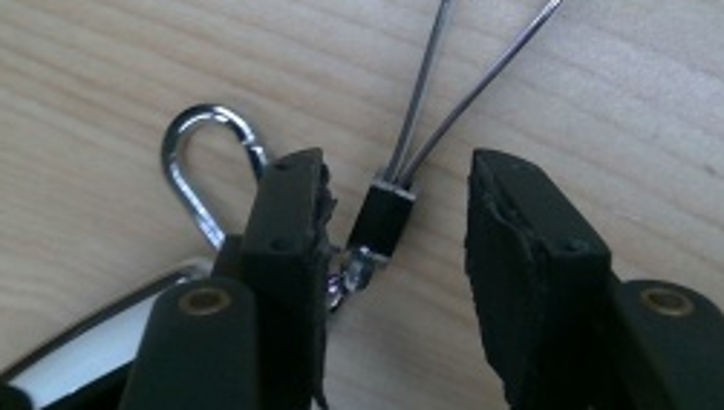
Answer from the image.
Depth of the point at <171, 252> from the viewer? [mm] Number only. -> 134
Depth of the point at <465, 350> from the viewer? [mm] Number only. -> 130
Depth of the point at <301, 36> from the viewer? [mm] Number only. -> 126
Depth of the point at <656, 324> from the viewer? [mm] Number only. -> 67
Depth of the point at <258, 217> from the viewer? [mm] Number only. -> 80
